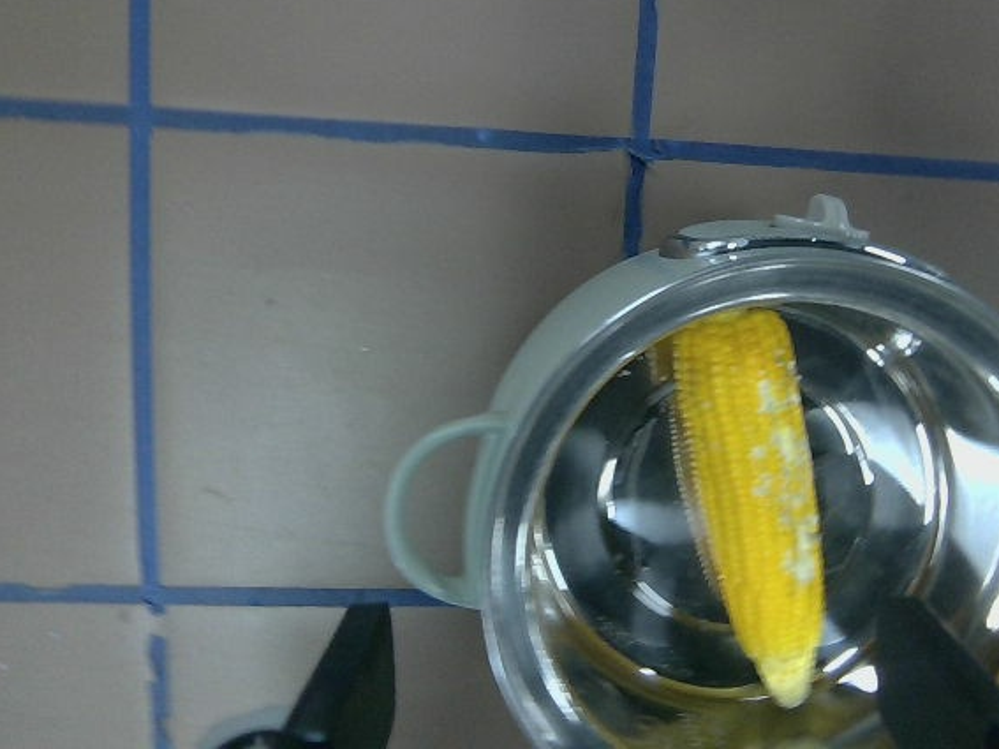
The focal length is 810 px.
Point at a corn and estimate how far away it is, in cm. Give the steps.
Pixel: (742, 448)
Endpoints: (694, 519), (814, 499)
Span in pixels = sqrt((814 - 694)**2 + (519 - 499)**2) = 122 px
True span ~ 5.7 cm
Depth = focal length * true span / span in pixels = 810 * 5.7 / 122 = 37.8 cm
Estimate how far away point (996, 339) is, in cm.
32.8
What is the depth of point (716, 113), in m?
0.43
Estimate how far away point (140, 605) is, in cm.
44.3
